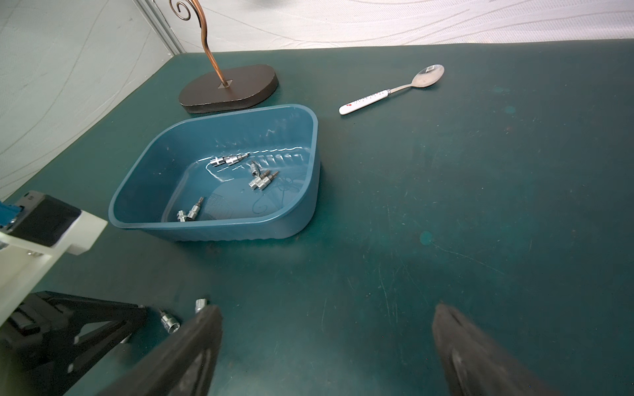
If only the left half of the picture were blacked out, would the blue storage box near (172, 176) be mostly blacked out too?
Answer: Yes
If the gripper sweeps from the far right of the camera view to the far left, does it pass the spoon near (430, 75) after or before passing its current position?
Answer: Before
